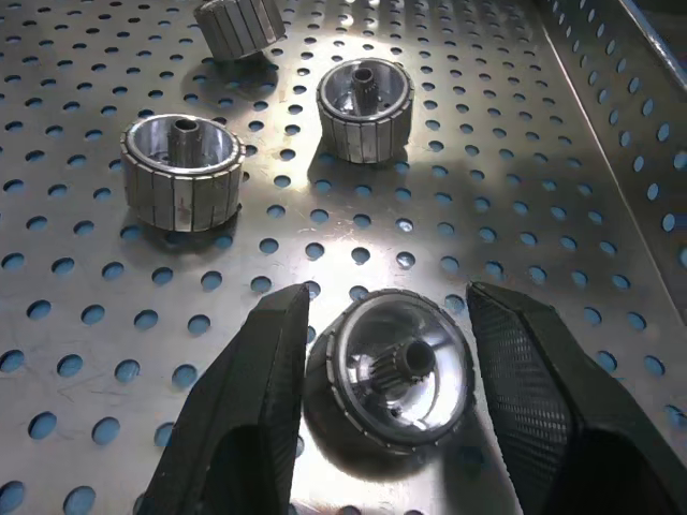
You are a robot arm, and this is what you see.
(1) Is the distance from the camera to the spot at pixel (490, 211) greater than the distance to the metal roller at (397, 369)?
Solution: yes
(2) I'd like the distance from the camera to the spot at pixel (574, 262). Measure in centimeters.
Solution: I'd estimate 14.7 centimeters.
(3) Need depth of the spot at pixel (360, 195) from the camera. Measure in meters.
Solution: The camera is 0.156 meters from the spot at pixel (360, 195).
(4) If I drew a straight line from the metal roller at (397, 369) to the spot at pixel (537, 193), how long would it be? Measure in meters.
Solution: The distance is about 0.109 meters.
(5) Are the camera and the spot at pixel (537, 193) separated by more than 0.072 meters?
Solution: yes
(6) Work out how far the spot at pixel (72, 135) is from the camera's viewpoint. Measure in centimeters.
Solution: Estimated at 16.1 centimeters.
